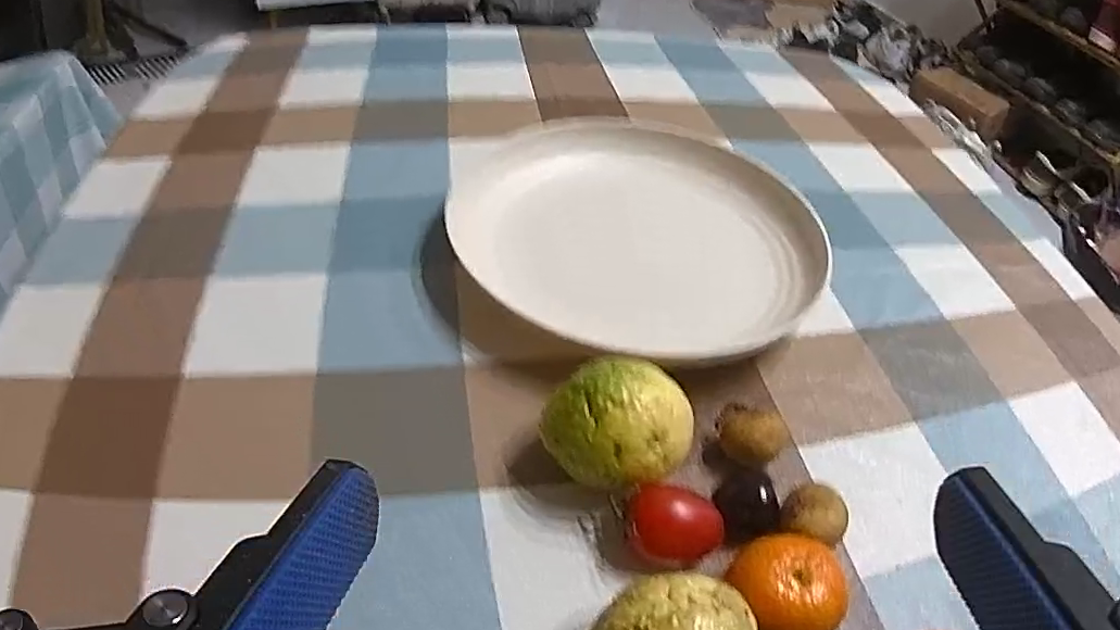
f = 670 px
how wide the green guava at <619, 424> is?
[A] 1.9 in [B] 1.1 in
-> [A] 1.9 in
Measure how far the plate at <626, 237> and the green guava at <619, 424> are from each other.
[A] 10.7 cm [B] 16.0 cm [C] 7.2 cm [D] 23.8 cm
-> [B] 16.0 cm
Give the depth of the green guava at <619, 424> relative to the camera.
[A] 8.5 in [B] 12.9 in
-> [A] 8.5 in
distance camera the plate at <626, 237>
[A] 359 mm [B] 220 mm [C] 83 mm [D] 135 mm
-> [A] 359 mm
